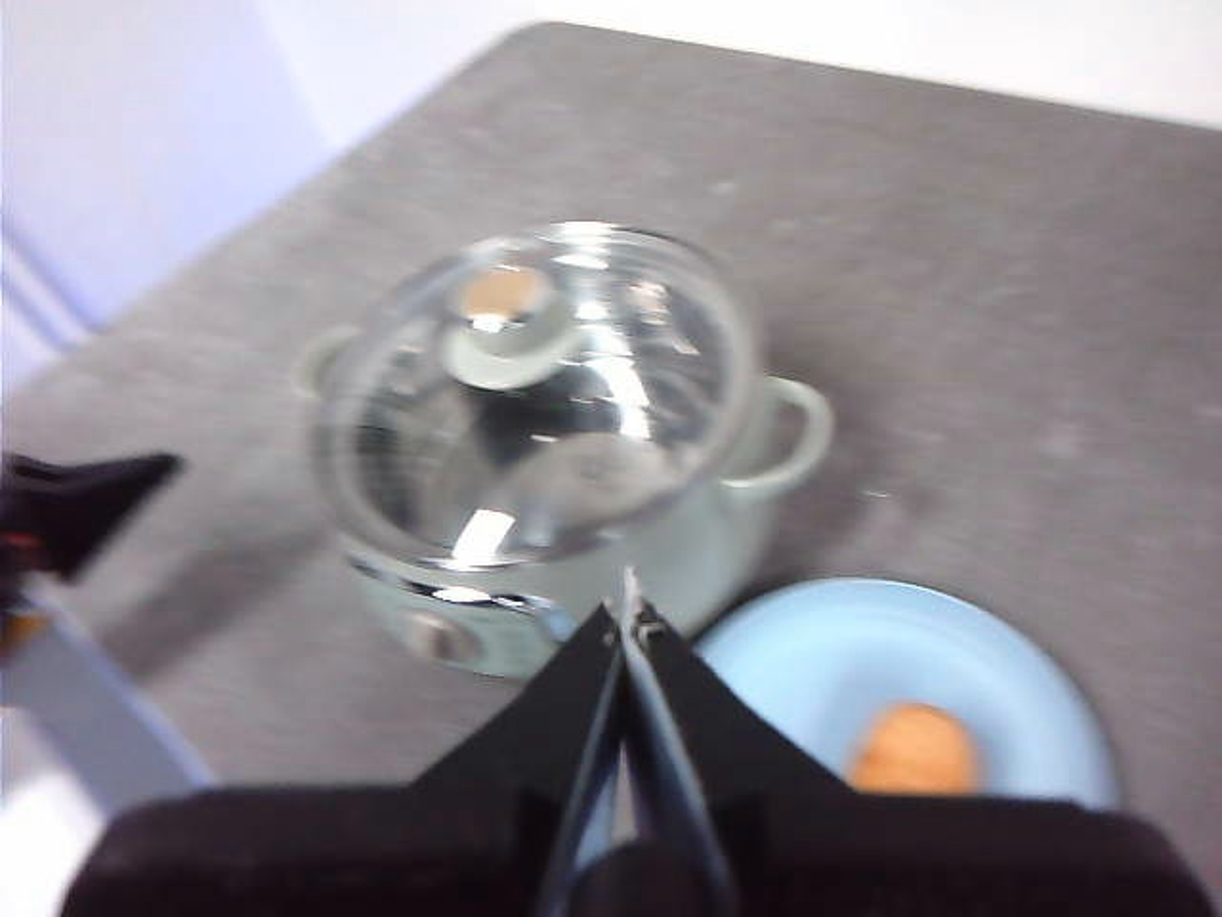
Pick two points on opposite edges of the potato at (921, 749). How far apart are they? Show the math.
True span ≈ 5.1 cm
Edge pixels: (858, 747), (979, 751)
Span in the image = √((979 − 858)² + (751 − 747)²) = 121 px
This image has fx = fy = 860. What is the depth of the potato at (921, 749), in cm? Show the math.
Distance from the camera = focal length × true span / span in the image = 860 × 5.1 / 121 = 36.2 cm
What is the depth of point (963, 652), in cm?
43.9
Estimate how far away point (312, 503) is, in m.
0.613
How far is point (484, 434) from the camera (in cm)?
54.0
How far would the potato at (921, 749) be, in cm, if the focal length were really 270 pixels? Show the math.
Distance from the camera = focal length × true span / span in the image = 270 × 5.1 / 121 = 11.4 cm
